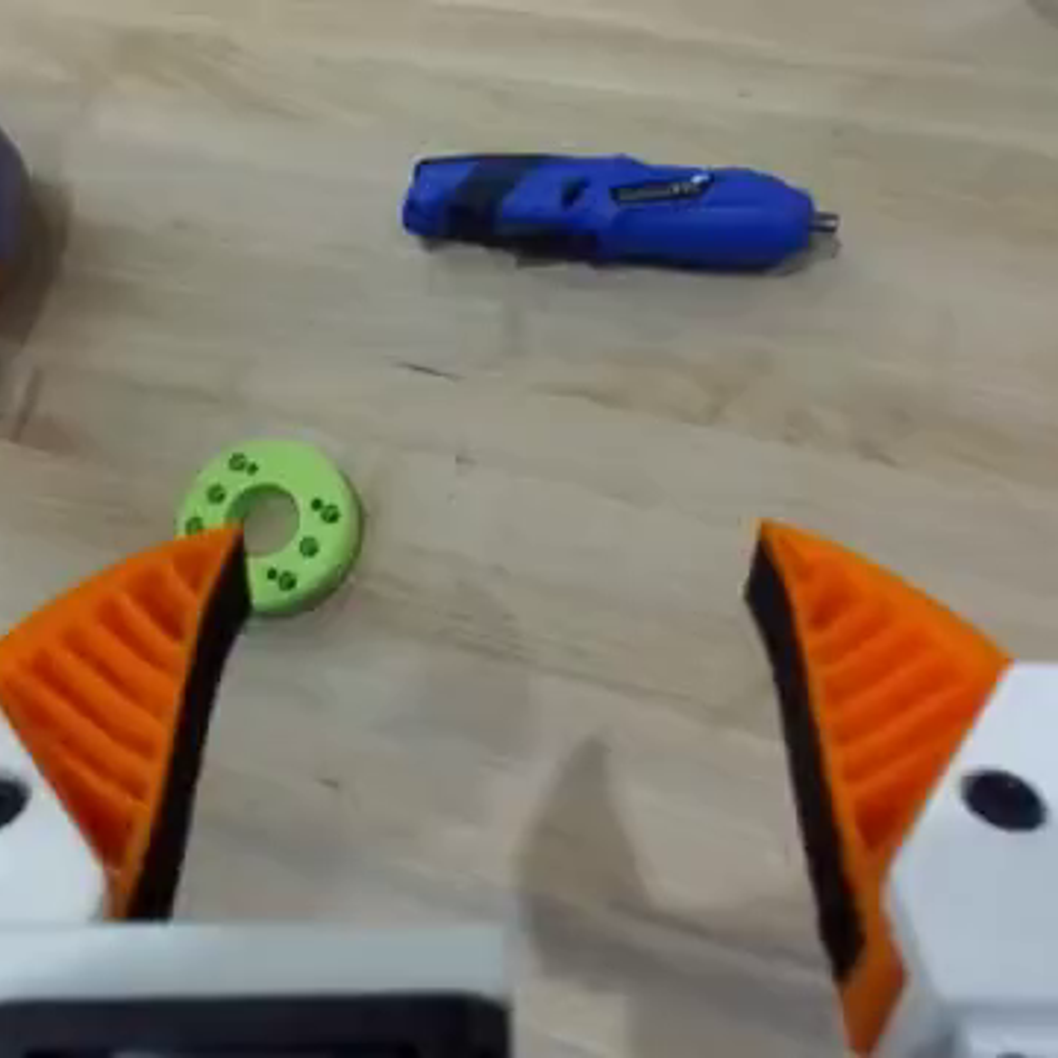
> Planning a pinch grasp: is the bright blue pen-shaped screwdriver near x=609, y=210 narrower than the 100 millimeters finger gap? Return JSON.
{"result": true}
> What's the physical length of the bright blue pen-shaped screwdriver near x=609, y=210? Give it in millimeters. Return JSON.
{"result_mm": 216}
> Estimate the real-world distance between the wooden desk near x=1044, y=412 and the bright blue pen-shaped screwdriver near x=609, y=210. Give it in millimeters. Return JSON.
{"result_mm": 227}
